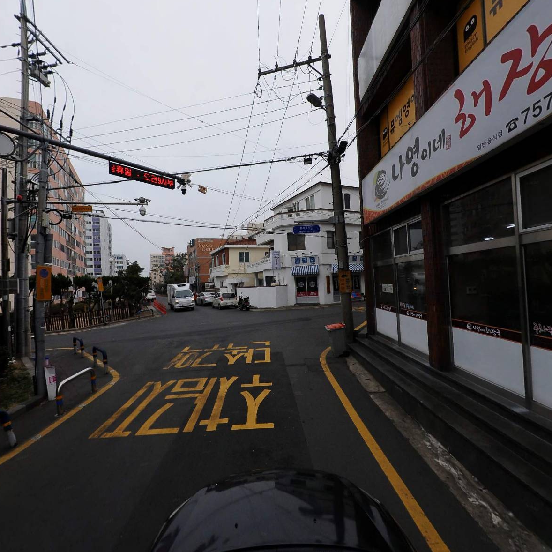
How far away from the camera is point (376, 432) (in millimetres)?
4570

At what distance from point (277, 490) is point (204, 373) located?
638 centimetres

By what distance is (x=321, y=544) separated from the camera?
160cm

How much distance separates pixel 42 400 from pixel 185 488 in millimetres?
5466

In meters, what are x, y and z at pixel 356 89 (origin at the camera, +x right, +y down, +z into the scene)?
(2.47, -5.70, 9.74)

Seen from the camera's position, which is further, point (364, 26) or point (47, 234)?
point (364, 26)

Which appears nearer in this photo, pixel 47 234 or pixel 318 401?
pixel 318 401

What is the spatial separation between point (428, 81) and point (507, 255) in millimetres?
3439

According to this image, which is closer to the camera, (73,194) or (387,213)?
(387,213)

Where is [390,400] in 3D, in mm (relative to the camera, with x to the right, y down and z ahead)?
(2080, 2260, 5794)

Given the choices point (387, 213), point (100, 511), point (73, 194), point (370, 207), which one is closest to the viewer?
point (100, 511)

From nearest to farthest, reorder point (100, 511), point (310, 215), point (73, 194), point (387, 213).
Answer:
point (100, 511), point (387, 213), point (310, 215), point (73, 194)

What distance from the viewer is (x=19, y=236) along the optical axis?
11.5 m

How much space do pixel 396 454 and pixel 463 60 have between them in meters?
6.33

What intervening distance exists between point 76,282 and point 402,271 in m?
23.6

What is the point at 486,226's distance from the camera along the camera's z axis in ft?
14.6

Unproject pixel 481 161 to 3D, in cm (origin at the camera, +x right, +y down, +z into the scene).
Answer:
(257, -143, 400)

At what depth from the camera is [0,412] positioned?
4.68m

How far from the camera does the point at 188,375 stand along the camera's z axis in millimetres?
8063

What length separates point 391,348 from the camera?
761 centimetres

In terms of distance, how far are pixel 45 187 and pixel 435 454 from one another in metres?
9.63

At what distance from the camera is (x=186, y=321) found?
69.3 feet

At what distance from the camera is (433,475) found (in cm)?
353
